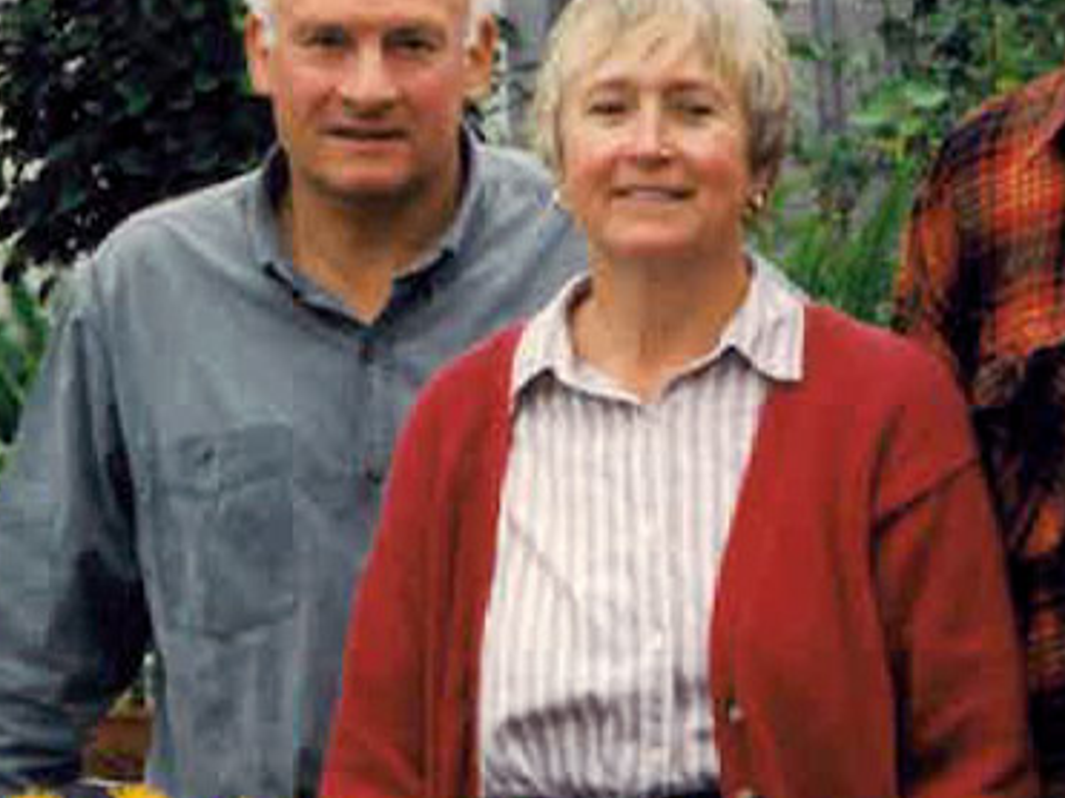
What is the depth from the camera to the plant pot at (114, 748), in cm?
857.0
